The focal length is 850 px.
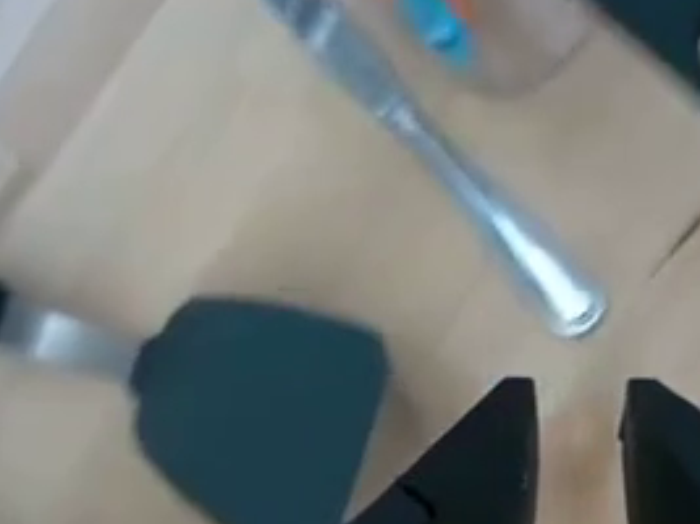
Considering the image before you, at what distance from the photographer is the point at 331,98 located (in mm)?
329

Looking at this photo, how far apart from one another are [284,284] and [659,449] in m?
0.247

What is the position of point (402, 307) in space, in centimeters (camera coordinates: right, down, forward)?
(1.9, 1.6, 30.1)

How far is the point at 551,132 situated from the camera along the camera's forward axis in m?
0.291

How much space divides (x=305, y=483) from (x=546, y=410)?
80mm

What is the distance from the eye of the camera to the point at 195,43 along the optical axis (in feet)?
1.184

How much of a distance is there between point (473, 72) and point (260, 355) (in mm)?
126

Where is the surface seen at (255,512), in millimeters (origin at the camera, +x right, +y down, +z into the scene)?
(-28, 78, 272)

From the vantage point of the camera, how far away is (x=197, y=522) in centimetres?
31.7

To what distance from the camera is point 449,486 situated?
0.241ft

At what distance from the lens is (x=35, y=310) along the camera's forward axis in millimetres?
350

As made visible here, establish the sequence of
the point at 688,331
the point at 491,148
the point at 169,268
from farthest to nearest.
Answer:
1. the point at 169,268
2. the point at 491,148
3. the point at 688,331

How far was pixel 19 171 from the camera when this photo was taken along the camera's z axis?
0.384m

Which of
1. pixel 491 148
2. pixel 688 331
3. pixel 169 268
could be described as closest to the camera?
pixel 688 331

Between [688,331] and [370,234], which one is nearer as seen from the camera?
[688,331]

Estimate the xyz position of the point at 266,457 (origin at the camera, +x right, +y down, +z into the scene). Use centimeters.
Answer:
(-2.5, 6.2, 27.7)

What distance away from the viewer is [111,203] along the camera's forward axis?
0.362m

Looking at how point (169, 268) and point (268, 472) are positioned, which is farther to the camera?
point (169, 268)

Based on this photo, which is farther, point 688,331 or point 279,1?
point 279,1

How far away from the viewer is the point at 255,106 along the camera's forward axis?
1.125ft

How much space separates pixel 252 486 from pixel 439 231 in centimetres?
10.5

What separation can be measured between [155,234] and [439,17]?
139 millimetres

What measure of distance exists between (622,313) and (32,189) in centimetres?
24.9
